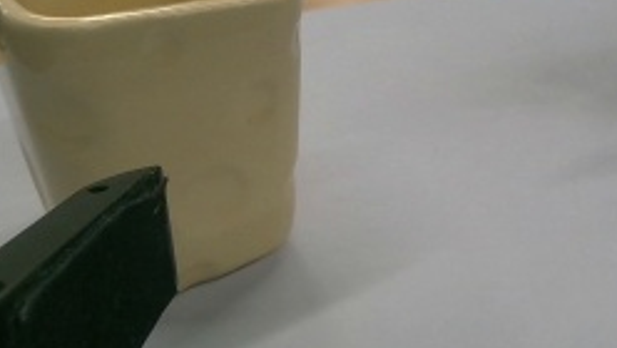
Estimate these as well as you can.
[request] whats closer to the camera the cup at pixel (153, 93) or the spot at pixel (120, 297)
[reply] The spot at pixel (120, 297)
[request] What's the 3D distance the spot at pixel (483, 242) to the spot at pixel (613, 177) in centimetres?
[reply] 10.3 cm
[request] In terms of distance to the camera, which is greater: the spot at pixel (205, 132) or the spot at pixel (501, 219)?
[reply] The spot at pixel (501, 219)
[request] Give the depth of the spot at pixel (593, 16) relative to the camera. In centimetres, please.
[reply] 46.4 cm
